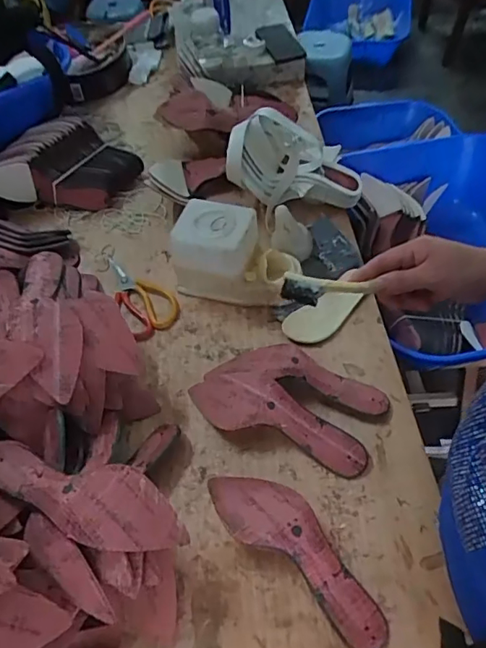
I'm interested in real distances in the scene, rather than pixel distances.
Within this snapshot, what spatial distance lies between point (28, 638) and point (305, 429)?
38.1 centimetres

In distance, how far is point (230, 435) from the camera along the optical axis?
700mm

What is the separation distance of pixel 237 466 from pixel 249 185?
0.50 m

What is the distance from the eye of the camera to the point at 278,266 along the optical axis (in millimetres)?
859

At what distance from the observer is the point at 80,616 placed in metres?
0.55

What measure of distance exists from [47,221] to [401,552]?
0.81 m

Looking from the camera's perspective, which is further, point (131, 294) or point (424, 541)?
point (131, 294)

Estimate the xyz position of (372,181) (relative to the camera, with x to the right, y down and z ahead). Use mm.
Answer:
(303, -332, 1209)

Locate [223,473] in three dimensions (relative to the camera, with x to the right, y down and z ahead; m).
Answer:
(-0.026, 0.195, 0.675)

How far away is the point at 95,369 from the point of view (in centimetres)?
66.5

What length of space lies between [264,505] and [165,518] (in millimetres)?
129

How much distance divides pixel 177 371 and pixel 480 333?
62.1 cm

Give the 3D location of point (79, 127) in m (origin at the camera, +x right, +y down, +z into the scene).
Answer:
(-0.329, -0.396, 1.044)

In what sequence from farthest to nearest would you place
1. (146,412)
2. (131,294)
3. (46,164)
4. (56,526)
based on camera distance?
1. (46,164)
2. (131,294)
3. (146,412)
4. (56,526)

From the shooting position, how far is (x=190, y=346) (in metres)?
0.81

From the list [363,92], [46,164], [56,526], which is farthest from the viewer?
[363,92]

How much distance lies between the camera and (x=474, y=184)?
132.4cm

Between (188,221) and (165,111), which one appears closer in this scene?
(188,221)

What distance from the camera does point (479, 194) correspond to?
4.449 ft

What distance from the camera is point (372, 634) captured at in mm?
551

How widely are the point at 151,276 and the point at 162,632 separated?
0.55 m

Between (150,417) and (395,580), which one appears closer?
(395,580)

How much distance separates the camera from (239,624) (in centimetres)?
57.7
